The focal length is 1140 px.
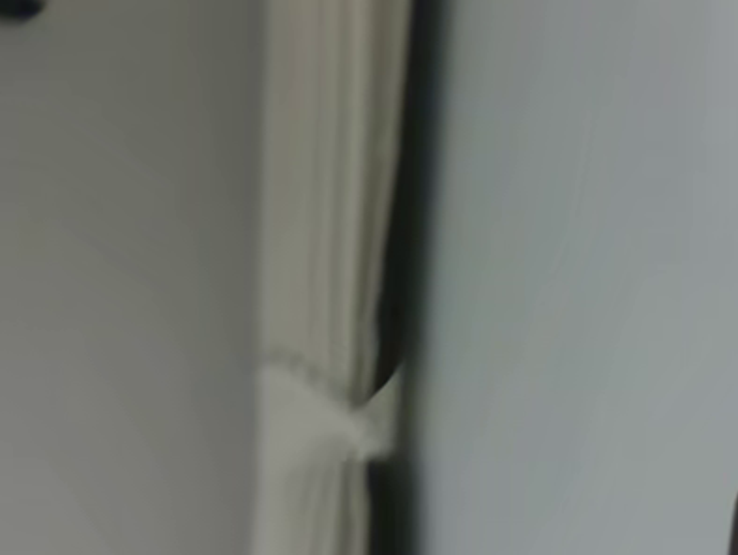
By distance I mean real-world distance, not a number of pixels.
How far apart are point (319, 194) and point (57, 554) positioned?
543mm

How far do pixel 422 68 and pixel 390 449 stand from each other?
388 millimetres

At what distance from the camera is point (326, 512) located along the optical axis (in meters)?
1.205

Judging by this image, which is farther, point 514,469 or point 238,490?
point 238,490

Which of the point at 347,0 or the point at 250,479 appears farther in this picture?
the point at 250,479

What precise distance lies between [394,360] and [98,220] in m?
0.386

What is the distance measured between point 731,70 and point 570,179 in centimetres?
20.6

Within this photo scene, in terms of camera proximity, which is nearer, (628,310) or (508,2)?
(628,310)

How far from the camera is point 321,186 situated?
3.819 ft

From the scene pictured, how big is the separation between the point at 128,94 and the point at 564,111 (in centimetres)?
60.8

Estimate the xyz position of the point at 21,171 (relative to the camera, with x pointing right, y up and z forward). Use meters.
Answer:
(-0.375, 0.114, 1.281)

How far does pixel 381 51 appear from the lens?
1.110 meters

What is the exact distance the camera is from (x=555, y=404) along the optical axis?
34.52 inches

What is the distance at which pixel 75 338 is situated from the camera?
4.332 ft

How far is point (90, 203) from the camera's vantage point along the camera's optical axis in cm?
130.5

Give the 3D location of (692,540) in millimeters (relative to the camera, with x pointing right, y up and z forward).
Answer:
(200, -163, 698)

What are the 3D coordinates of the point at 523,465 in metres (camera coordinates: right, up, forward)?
(0.127, -0.155, 0.931)

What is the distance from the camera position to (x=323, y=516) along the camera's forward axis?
3.967 feet

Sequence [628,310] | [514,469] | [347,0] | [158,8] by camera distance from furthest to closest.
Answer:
[158,8] > [347,0] > [514,469] > [628,310]

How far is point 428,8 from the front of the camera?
1126 millimetres

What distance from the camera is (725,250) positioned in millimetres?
667

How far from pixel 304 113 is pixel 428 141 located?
13.4 cm

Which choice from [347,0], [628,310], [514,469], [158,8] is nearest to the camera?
[628,310]
